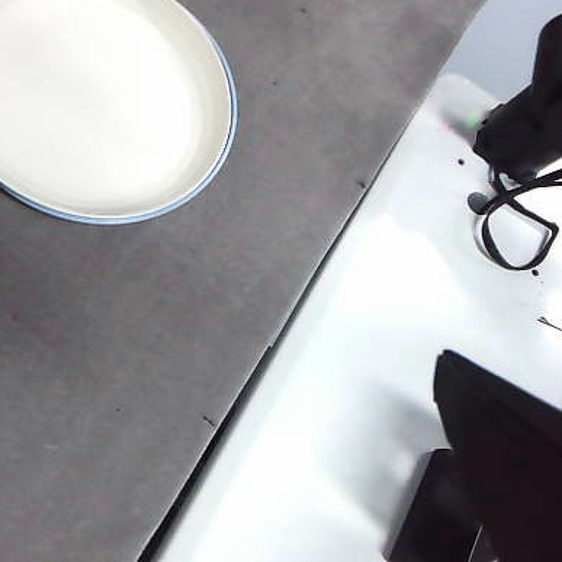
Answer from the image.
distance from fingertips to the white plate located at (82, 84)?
The fingertips are 390 mm from the white plate located at (82, 84).
